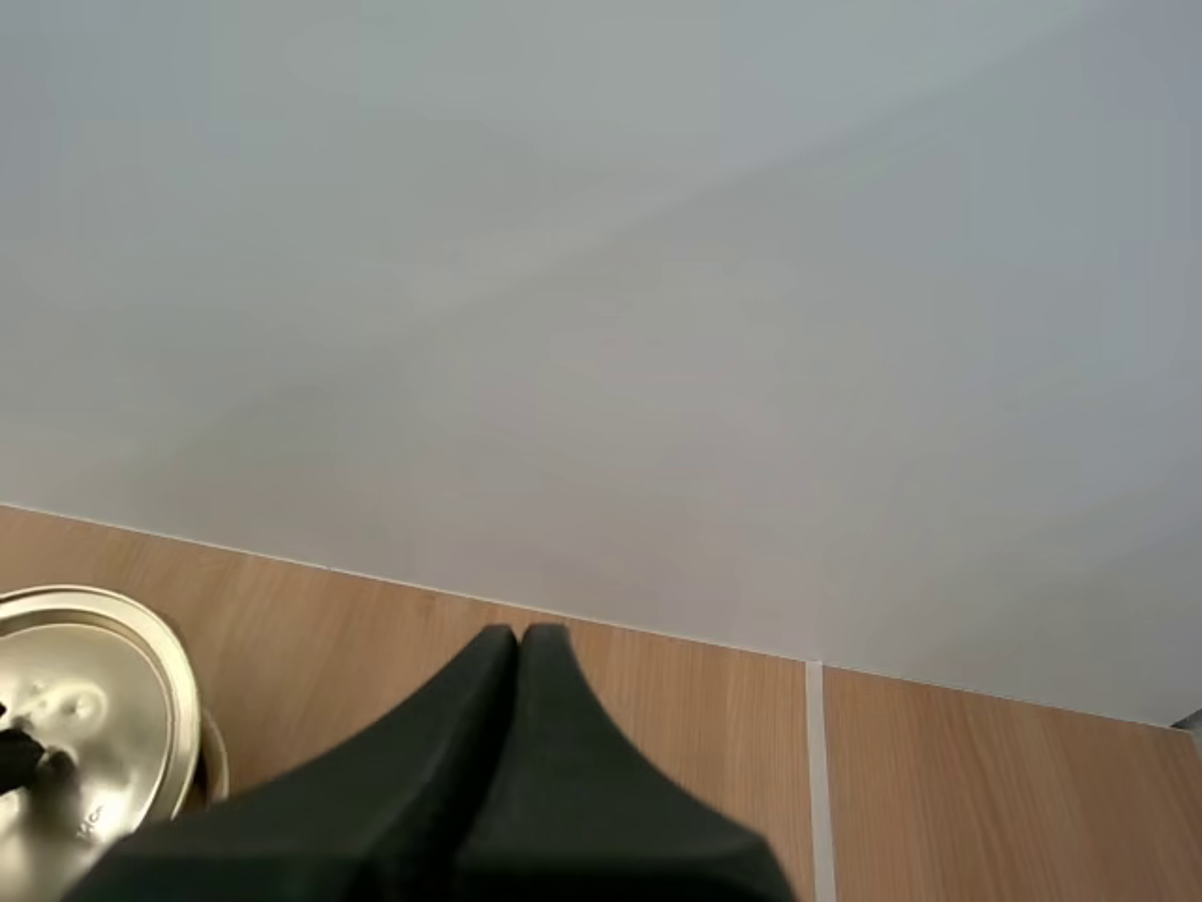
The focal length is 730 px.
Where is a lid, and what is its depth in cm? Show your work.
Location: (98, 684)
Opposite edges: (42, 744), (200, 744)
Size in pixels = 200 - 42 = 158 px
Real size ≈ 7.5 cm
Distance = focal length · real size / size in pixels = 730 · 7.5 / 158 = 34.7 cm
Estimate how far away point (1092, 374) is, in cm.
31.0
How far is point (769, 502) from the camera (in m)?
0.401
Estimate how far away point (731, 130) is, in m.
0.258
